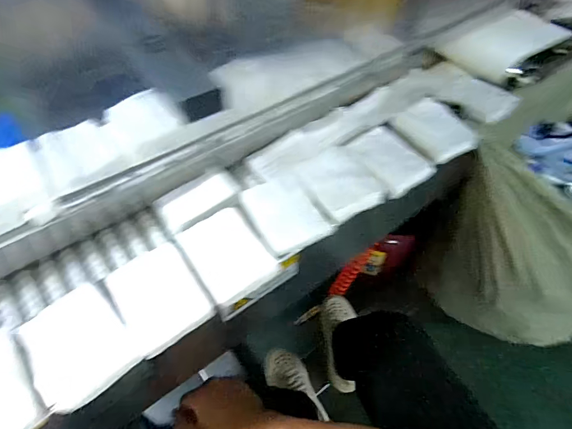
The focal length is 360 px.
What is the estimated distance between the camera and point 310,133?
0.587m

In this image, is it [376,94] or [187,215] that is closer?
[187,215]

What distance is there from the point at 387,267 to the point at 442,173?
0.352 metres

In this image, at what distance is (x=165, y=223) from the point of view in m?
0.501

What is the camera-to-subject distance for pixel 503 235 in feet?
2.172

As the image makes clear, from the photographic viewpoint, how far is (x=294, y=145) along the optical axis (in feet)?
1.878

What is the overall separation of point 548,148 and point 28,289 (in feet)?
3.363

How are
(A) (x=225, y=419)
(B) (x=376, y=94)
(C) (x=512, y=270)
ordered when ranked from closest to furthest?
(A) (x=225, y=419) < (B) (x=376, y=94) < (C) (x=512, y=270)

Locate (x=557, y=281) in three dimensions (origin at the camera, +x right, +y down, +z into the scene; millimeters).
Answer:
(551, 136, 738)

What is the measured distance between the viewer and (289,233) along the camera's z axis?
0.418 meters

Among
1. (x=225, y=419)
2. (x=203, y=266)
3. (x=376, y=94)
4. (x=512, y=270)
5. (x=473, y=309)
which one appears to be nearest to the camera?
(x=203, y=266)

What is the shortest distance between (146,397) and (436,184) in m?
0.955

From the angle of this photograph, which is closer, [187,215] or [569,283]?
[187,215]

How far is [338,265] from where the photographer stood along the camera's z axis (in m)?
1.239

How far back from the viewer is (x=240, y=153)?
567 mm

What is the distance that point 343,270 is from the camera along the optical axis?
1238 millimetres

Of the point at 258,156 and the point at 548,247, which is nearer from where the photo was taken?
the point at 258,156

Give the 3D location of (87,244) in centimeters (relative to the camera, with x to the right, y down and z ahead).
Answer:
(-27.0, 4.1, 49.5)

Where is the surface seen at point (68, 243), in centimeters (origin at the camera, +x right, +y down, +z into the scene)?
(-29.5, 3.9, 49.5)

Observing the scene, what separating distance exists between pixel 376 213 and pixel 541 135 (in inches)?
19.13

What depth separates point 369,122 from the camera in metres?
0.599

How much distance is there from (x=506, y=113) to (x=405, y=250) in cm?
70.1
